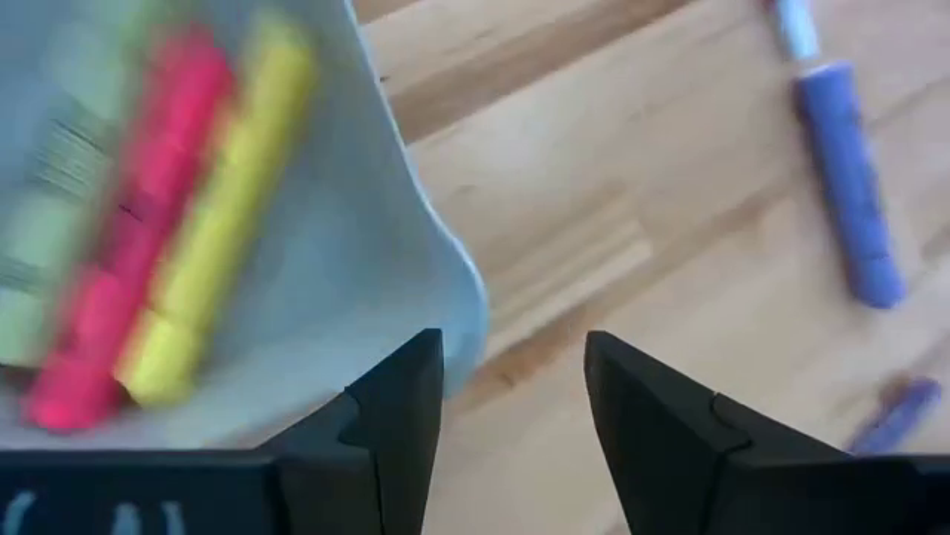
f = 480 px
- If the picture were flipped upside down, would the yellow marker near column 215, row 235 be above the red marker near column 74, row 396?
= no
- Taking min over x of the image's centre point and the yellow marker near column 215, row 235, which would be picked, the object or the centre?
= the object
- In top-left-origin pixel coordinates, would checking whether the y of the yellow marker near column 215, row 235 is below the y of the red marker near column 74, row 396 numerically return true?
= yes
